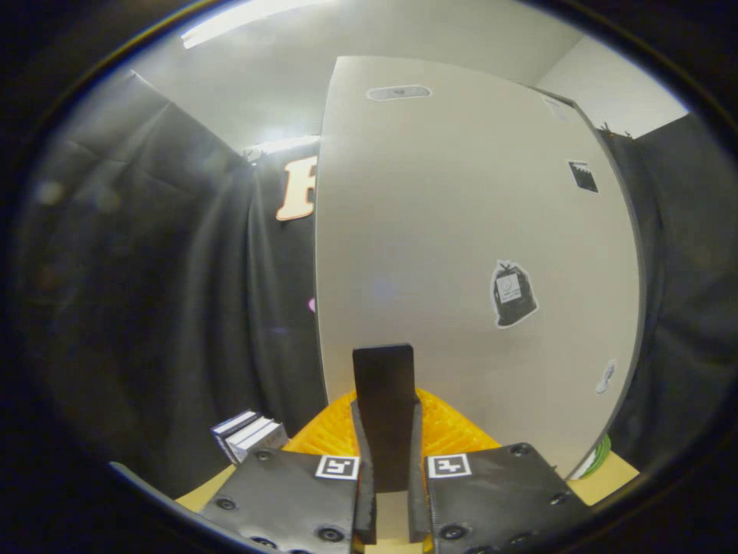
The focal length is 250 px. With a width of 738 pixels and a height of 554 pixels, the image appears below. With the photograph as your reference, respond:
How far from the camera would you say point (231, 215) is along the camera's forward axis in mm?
718

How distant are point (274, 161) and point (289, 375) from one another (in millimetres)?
879

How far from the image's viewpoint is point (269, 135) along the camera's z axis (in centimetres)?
120.1

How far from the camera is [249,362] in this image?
72.2cm

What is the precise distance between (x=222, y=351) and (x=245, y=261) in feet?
1.127

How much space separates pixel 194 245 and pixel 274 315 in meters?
0.356

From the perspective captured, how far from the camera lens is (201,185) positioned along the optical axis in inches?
22.46

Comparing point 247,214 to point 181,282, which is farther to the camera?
point 247,214

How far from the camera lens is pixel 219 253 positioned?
2.195 ft

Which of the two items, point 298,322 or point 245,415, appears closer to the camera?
point 245,415

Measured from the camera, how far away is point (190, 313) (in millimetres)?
549

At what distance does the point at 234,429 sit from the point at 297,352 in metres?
0.370

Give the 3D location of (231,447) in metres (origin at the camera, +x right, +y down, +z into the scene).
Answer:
(-0.316, 0.412, 0.356)

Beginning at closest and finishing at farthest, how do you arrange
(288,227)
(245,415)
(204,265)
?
(245,415) < (204,265) < (288,227)

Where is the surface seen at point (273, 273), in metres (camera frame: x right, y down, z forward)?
(-0.310, -0.015, 0.775)

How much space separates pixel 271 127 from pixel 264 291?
3.951 feet

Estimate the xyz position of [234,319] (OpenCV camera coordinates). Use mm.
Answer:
(-425, 147, 704)

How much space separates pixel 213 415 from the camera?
1.679 feet

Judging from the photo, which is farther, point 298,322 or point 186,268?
point 298,322

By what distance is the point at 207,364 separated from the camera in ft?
1.844

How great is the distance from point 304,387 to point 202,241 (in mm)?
601

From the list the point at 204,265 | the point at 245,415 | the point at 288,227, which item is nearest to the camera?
the point at 245,415

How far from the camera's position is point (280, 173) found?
80.4cm
